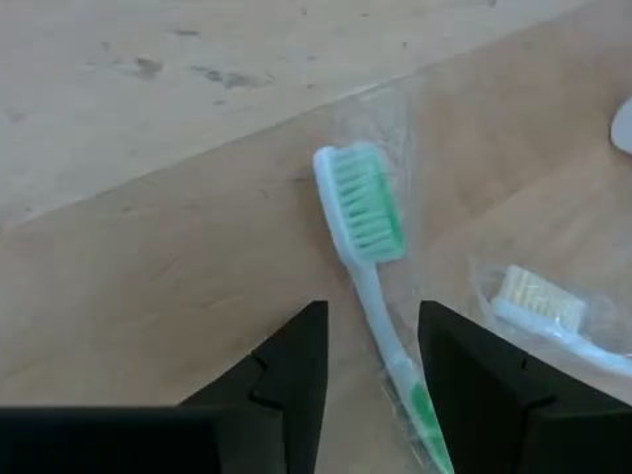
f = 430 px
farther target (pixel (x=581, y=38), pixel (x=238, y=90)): pixel (x=581, y=38)
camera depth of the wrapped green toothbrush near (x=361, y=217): 0.101 m
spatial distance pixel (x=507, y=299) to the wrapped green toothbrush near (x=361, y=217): 0.055 m
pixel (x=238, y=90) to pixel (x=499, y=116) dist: 0.082 m
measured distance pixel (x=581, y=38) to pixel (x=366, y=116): 0.095 m
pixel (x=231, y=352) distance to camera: 0.100 m
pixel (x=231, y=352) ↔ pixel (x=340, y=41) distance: 0.086 m
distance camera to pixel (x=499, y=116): 0.133 m
